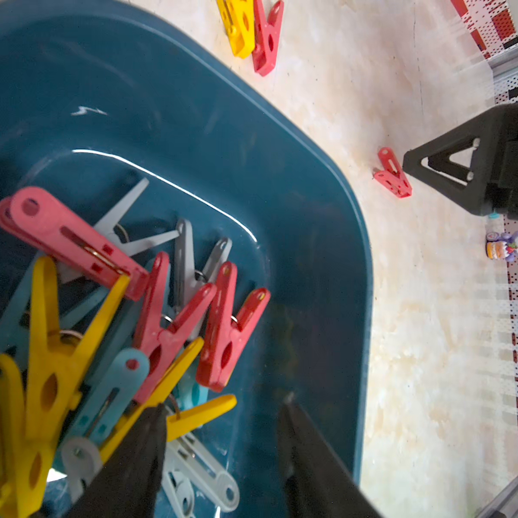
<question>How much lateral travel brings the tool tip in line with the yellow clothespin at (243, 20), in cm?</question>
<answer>right: 1.4 centimetres</answer>
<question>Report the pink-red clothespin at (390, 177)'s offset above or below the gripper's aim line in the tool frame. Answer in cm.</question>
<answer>up: 2.5 centimetres</answer>
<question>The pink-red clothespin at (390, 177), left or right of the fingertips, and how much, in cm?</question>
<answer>right: 16.2 centimetres</answer>
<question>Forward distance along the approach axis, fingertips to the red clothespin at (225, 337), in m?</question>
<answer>0.043 metres</answer>
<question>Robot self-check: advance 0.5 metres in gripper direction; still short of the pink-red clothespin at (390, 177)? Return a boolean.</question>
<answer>false</answer>
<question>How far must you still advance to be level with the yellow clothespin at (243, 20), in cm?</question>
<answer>16.3 centimetres</answer>
